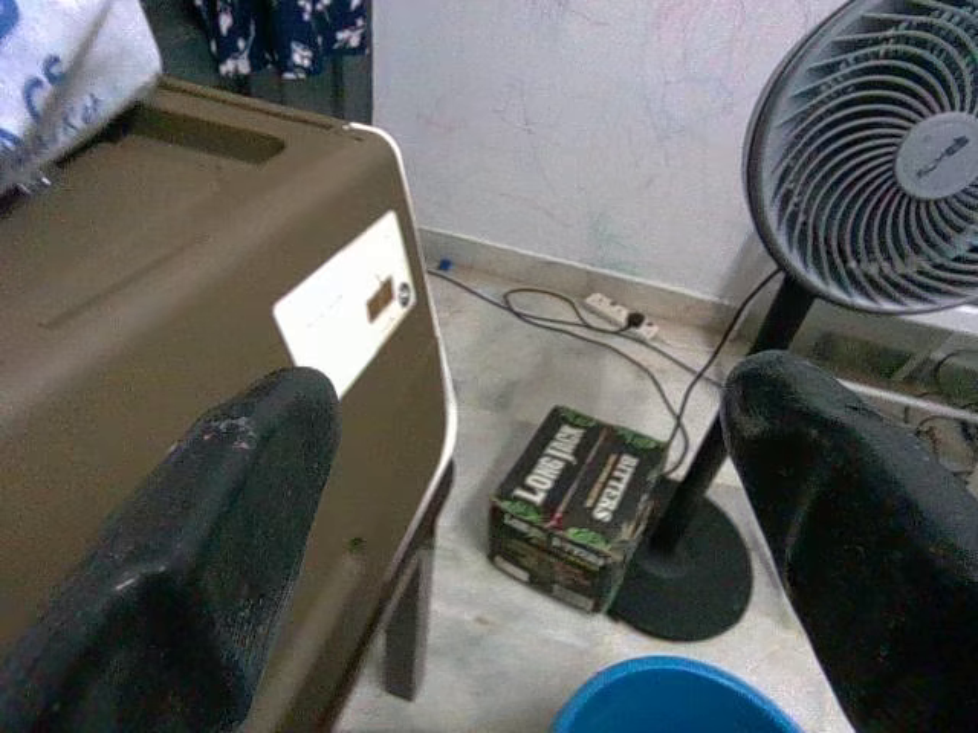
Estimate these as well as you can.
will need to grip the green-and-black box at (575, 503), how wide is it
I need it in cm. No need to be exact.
19 centimetres, roughly.
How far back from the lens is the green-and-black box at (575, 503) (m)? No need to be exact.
Depth: 0.84 metres.
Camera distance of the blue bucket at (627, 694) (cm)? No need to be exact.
It's roughly 60 centimetres from the lens.
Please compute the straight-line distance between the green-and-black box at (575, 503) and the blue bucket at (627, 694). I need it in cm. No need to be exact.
Somewhere around 27 centimetres.
